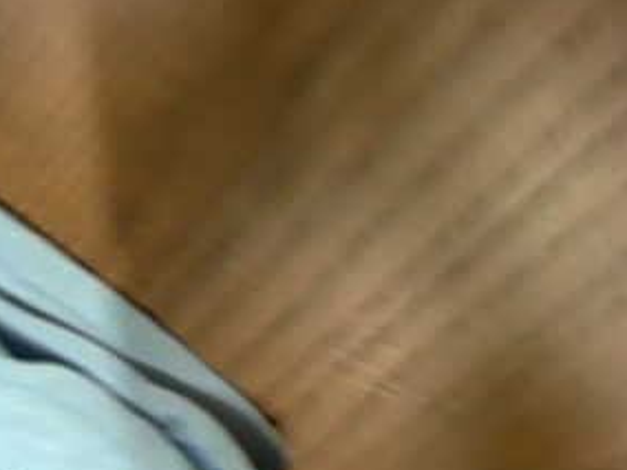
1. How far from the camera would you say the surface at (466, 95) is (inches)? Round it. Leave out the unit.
5
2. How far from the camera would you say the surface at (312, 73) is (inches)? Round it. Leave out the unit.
5
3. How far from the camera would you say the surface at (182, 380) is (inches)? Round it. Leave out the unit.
6
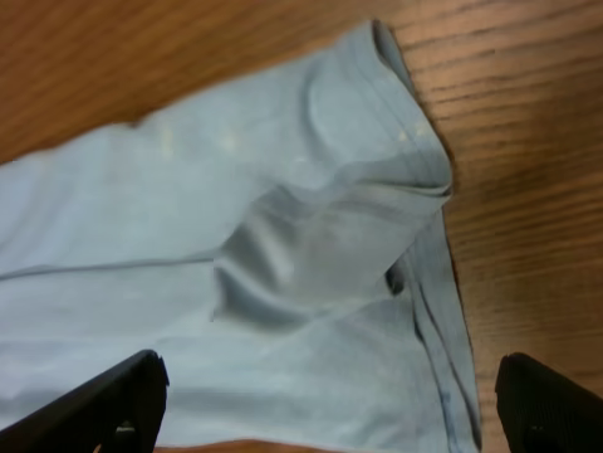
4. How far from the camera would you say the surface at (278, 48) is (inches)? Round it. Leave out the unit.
7
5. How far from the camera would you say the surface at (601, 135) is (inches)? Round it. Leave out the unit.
6
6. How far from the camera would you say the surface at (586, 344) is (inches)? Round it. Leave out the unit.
6
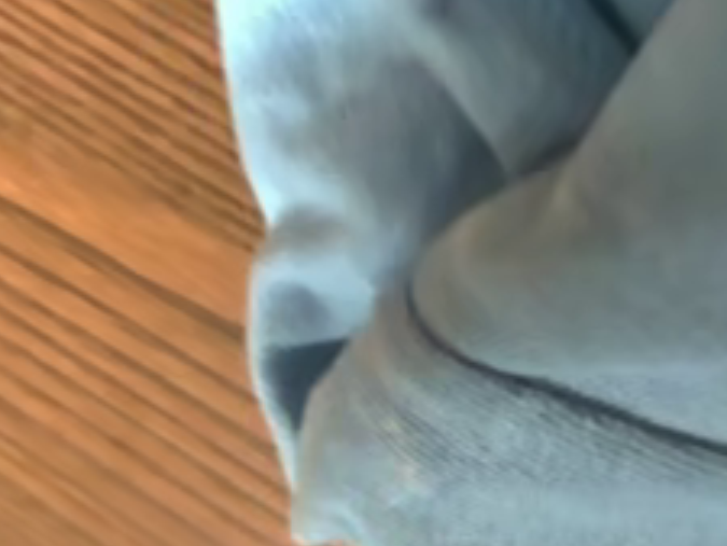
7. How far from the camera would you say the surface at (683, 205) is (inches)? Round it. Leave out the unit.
4
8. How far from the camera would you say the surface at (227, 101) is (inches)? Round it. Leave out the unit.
6
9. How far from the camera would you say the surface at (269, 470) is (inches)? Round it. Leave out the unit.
7
